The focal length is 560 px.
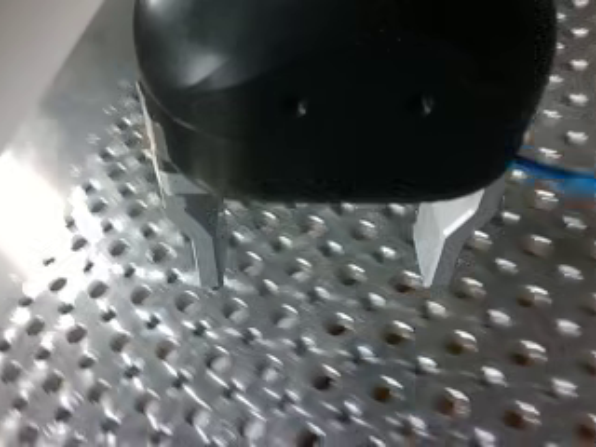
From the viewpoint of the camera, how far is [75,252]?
0.24 m

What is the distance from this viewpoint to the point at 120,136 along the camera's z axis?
0.907 feet

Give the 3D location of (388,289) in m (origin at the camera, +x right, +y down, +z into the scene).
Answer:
(0.032, 0.024, 0.202)

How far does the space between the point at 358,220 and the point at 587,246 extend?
0.08m

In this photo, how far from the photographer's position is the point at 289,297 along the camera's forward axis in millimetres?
209

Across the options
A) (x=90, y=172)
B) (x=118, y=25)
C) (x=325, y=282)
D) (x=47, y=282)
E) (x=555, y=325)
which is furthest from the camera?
(x=118, y=25)

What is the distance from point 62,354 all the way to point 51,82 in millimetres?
169

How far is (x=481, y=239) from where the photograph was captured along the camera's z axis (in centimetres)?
20.6

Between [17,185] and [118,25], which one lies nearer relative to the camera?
[17,185]

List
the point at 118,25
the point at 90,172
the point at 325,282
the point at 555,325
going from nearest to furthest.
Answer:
the point at 555,325 → the point at 325,282 → the point at 90,172 → the point at 118,25

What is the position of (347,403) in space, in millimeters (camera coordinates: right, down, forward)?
(16, 58, 183)

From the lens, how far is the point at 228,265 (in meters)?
0.22

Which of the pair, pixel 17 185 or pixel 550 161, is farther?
pixel 17 185

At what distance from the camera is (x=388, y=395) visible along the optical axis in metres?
0.18

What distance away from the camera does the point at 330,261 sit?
21.3 cm

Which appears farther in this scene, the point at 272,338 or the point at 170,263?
the point at 170,263

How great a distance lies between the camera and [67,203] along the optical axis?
0.26 metres

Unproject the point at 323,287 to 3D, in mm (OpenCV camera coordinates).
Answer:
(9, 24, 208)

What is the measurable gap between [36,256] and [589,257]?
8.60 inches

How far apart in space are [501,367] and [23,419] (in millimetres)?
168

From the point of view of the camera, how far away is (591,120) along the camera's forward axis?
0.734 feet

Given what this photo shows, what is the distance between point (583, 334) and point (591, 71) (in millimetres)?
115

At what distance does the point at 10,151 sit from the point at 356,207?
18.5 cm
